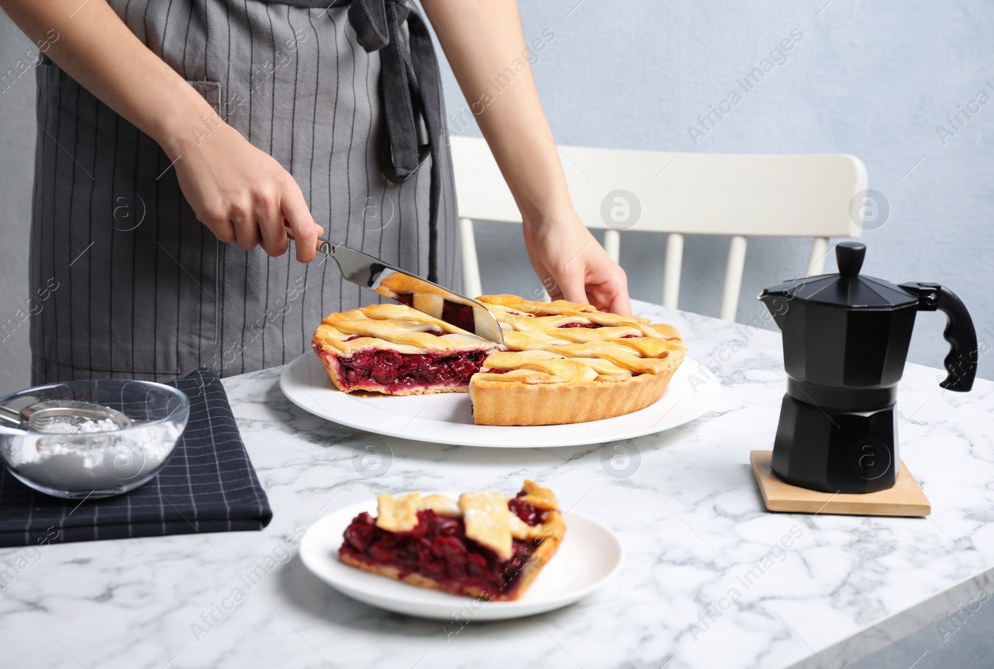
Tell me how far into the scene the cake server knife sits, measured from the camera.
0.983 m
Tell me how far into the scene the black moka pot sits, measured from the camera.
0.749 m
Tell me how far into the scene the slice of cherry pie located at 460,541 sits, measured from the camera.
0.655 m
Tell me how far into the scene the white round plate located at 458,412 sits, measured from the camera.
0.923 m
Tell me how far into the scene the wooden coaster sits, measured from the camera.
0.761 m
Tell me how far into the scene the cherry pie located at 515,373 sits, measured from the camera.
0.910 m
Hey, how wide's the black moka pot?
0.151 m
